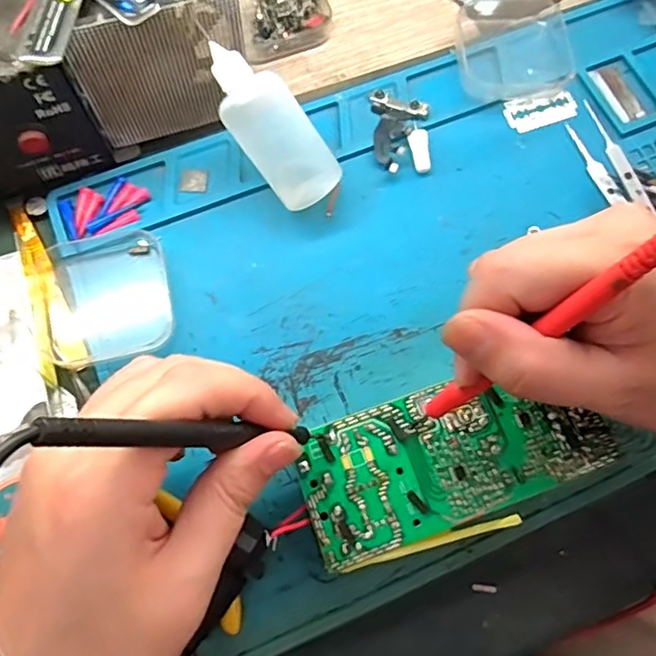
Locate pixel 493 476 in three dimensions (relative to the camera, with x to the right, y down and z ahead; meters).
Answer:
(0.070, 0.062, 0.248)

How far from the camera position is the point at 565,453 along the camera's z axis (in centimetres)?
25.0

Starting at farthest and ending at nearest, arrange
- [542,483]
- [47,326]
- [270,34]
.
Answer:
[270,34] > [47,326] > [542,483]

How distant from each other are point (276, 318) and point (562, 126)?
0.645 ft

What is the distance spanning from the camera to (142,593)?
17.4cm

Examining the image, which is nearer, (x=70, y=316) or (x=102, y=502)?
(x=102, y=502)

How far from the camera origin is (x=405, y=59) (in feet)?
1.121

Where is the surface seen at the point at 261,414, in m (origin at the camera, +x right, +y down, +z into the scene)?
(-0.023, 0.029, 0.203)

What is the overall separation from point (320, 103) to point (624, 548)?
0.271 m

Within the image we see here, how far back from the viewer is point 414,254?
300 mm

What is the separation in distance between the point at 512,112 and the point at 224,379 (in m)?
0.240

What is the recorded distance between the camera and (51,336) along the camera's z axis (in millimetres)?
283

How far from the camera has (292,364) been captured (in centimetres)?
28.4

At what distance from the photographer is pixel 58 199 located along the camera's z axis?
11.86 inches

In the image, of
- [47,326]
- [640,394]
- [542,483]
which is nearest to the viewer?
[640,394]

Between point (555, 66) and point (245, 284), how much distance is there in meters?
0.218

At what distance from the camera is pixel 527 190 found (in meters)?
0.311

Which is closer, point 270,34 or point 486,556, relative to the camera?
point 486,556

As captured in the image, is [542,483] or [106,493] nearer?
[106,493]

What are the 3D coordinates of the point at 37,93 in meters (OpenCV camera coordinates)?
(-0.127, -0.103, 0.243)

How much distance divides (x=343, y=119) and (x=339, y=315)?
116 millimetres

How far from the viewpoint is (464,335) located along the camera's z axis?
0.186 metres

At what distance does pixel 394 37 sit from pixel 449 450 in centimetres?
25.3
